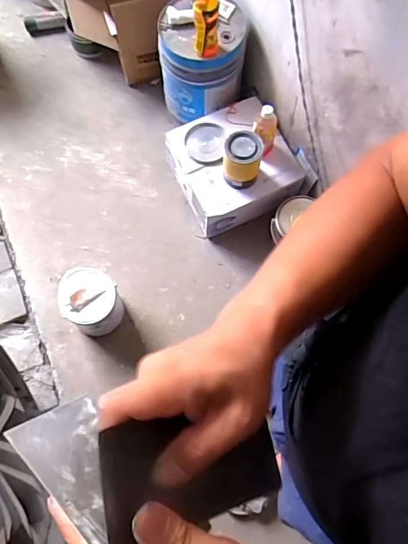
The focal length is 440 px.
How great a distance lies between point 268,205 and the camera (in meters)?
1.39

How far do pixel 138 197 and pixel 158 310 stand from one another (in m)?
0.42

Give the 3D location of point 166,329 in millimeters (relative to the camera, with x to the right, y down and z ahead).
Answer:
(-116, 179, 1362)

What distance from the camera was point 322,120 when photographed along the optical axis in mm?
1199

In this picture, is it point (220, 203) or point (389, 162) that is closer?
point (389, 162)

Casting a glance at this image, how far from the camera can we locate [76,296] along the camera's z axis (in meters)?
1.18

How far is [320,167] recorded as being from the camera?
130.3 cm

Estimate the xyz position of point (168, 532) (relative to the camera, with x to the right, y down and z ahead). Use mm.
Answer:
(-19, 139, 230)

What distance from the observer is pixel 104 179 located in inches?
61.00

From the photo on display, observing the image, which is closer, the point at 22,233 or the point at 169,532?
the point at 169,532

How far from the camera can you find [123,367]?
1320 mm

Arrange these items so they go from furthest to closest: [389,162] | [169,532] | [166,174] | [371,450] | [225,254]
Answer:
[166,174] > [225,254] > [389,162] > [371,450] > [169,532]

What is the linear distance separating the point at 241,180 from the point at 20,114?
3.081ft

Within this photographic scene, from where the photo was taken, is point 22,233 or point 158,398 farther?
point 22,233

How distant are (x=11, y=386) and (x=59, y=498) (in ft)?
3.44

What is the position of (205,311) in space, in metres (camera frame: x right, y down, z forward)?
(0.004, 0.124, 1.381)

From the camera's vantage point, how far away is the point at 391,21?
82.7 cm

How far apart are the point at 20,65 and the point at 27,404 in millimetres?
1299

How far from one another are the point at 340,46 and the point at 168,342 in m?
0.92

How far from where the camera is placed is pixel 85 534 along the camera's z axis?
23.5cm

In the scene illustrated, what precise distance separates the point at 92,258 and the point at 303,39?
881 mm

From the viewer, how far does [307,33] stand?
3.585ft

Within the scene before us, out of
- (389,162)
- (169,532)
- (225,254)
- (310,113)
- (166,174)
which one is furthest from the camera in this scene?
(166,174)
